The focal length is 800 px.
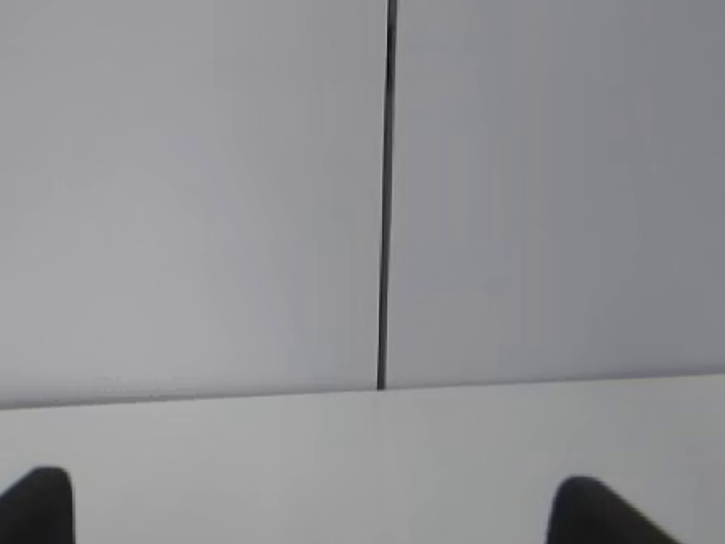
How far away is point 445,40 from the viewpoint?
52.4cm

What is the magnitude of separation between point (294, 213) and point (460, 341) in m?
0.164

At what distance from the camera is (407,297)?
0.599 meters

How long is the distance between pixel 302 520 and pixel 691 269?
1.123ft

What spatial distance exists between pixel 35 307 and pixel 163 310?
0.300 ft

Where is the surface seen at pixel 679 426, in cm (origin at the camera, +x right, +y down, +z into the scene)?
(22.1, 10.9, 58.3)

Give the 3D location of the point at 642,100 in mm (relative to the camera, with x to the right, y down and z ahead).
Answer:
(185, -114, 558)

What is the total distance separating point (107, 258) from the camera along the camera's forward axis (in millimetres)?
561

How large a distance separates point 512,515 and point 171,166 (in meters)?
0.313

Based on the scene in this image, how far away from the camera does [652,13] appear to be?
534 mm

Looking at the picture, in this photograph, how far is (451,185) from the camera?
1.860ft

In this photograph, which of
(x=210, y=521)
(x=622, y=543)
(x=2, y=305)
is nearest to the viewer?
(x=622, y=543)

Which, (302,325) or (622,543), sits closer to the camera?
(622,543)

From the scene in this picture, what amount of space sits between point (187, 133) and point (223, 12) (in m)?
0.081

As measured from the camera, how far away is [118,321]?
0.582 metres

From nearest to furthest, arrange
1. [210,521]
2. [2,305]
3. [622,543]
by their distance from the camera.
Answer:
1. [622,543]
2. [210,521]
3. [2,305]

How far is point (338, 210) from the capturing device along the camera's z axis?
0.564 meters

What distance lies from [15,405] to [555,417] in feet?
1.324

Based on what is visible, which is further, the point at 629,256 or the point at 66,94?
the point at 629,256

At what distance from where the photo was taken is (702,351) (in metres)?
0.649

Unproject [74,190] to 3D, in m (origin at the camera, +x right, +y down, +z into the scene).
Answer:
(-0.195, -0.055, 0.538)

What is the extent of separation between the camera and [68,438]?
0.552m

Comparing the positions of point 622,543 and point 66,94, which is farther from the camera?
point 66,94
